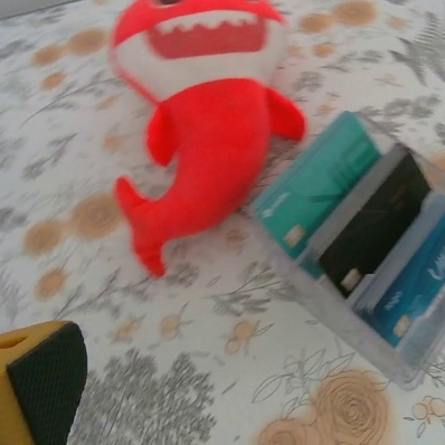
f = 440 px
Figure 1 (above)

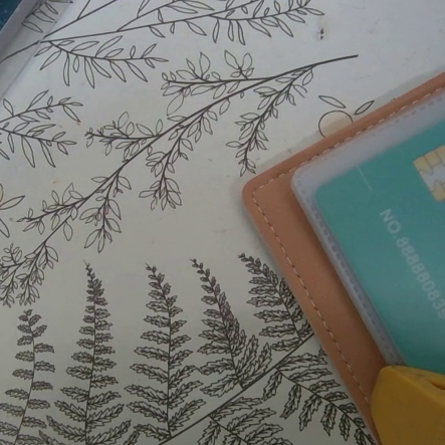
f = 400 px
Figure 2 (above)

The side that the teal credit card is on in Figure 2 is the right.
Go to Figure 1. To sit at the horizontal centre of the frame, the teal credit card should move left.
